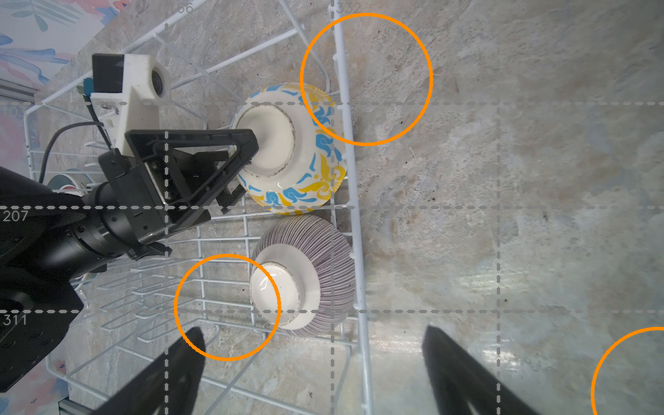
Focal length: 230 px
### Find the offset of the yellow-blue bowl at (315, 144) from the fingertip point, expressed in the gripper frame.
Right: 0.003 m, up: 0.047 m, forward: 0.120 m

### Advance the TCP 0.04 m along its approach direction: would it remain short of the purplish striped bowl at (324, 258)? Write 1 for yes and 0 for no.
1

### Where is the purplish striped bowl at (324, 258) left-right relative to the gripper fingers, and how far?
Right: 0.010 m

